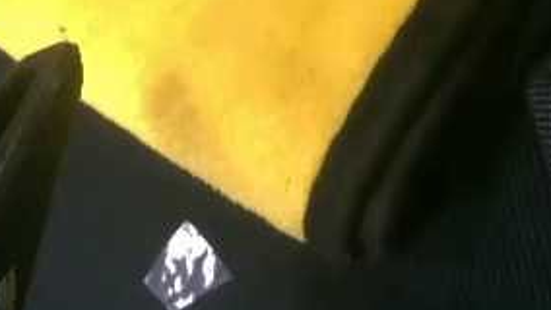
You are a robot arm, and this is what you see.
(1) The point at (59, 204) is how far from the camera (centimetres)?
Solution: 20.4 cm or so.
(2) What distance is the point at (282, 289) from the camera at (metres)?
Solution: 0.172 m from the camera.
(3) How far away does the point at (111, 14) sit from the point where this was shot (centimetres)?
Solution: Around 16.3 cm.
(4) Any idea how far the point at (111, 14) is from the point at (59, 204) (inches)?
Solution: My estimate is 2.8 in.
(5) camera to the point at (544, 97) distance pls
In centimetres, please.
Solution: The point at (544, 97) sits about 11.7 cm away.
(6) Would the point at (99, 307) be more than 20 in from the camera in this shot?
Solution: no
